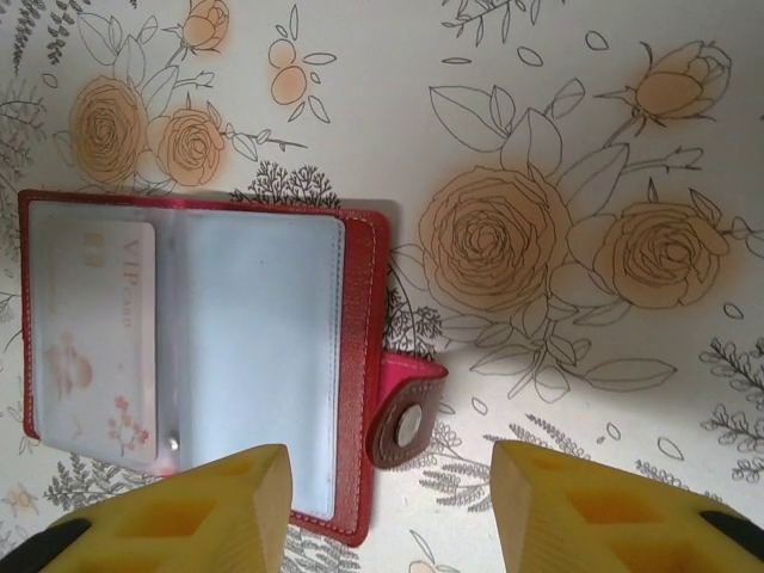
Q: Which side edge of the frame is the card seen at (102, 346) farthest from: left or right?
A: Right
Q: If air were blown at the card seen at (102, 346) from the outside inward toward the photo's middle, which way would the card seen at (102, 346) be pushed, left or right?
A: Right
